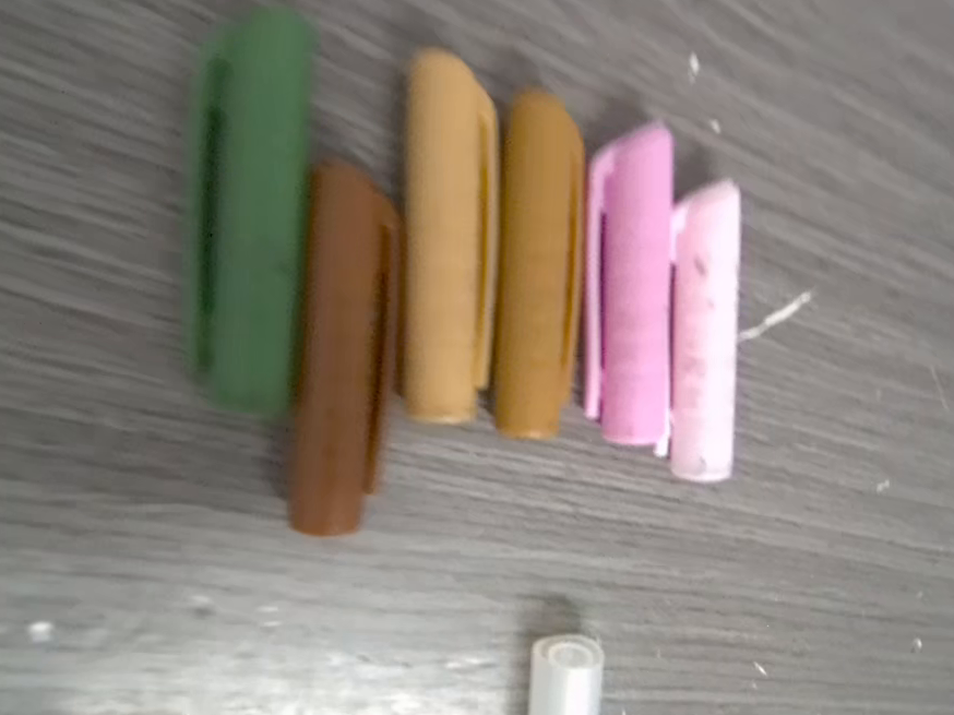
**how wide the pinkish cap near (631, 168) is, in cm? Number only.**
1.7

